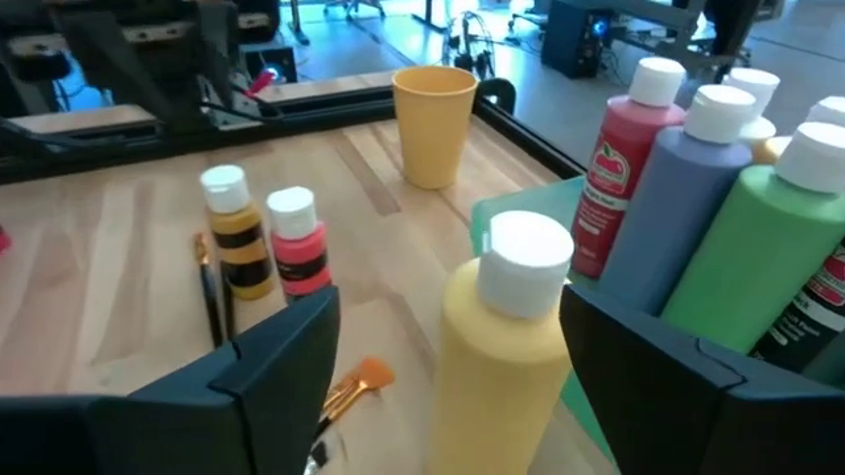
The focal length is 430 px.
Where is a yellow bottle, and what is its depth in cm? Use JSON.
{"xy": [503, 360], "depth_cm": 13.0}
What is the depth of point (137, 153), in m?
0.47
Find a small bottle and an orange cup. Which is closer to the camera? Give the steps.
Small bottle: at (233, 210), depth ≈ 27.4 cm
Orange cup: at (427, 152), depth ≈ 41.1 cm
Compare the depths: 27.4 < 41.1
Closer to the camera: small bottle
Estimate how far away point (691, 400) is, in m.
0.06
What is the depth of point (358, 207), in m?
0.41
